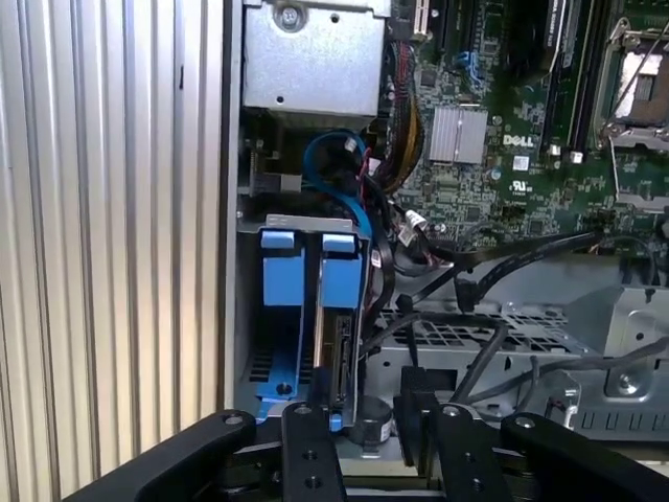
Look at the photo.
- How far is the spot at (96, 455) from me, looking through this camera?
- 0.403 m
- Give the 3D distance separating the spot at (614, 204) and the perforated cage at (470, 325).
- 0.169 m
- Range to the disk at (343, 351)?
- 0.233 m
- please estimate depth for the perforated cage at (470, 325)
- 0.338 m
- Along the viewing direction, how far away is the spot at (614, 204)?
- 0.359 m
- What's the depth to the spot at (272, 451)?
- 0.103 m
- What is the depth value of the spot at (450, 360)?
- 0.294 m
